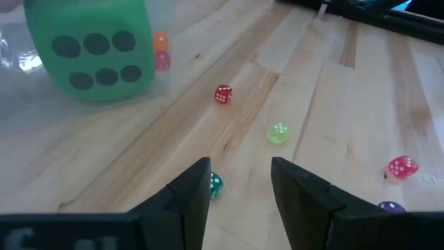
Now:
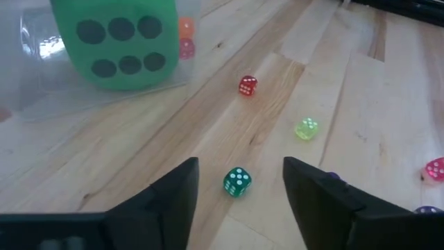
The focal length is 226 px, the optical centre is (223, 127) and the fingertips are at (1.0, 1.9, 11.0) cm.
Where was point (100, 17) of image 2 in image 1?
[76, 32]
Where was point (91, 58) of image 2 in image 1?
[68, 71]
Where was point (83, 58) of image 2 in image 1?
[60, 72]
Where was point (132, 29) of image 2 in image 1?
[107, 44]
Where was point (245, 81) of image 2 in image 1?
[221, 90]
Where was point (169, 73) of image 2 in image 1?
[147, 84]
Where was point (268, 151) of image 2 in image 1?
[240, 156]
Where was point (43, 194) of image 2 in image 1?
[17, 204]
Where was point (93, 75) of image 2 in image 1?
[70, 87]
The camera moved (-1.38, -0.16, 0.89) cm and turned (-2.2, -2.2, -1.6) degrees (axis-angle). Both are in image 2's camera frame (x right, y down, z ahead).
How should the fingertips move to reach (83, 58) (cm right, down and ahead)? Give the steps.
Match in image 1: (60, 72)
Lens distortion: small, but the parallax is too slight for a reliable depth
Depth ≈ 16.2 cm
Right of the camera ≈ -10.2 cm
Down from the camera ≈ -5.0 cm
From the fingertips = (right, down, depth) − fingertips = (-10.2, -5.0, 16.2) − (1.0, 1.9, 11.0) = (-11.2, -6.9, 5.2) cm
Is that point where the fingertips would close? no
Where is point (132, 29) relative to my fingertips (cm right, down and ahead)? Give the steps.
Match in image 1: (107, 44)
Lens distortion: small
Without the rotation = (107, 44) rotated by (2.2, 2.2, 1.6) degrees = (119, 33)
Shift in x = 119 − 132 = -13 px
Pixels from centre = 119 − 223 = -104 px
Depth = (focal length × move right − pixels from centre × move ahead) / shift = (226 × (-1.38) − (-104) × 0.89) / (-13) = (-311.88 − (-92.56)) / (-13) = -219.32 / (-13) = 16.9 cm
Right of the camera = (x − centre x) × depth / focal length = (132 − 223) × 16.9 / 226 = -6.8 cm
Down from the camera = (y − centre y) × depth / focal length = (29 − 127) × 16.9 / 226 = -7.3 cm
From the fingertips = (right, down, depth) − fingertips = (-6.8, -7.3, 16.9) − (1.0, 1.9, 11.0) = (-7.8, -9.2, 5.9) cm
Is that point where the fingertips would close? no
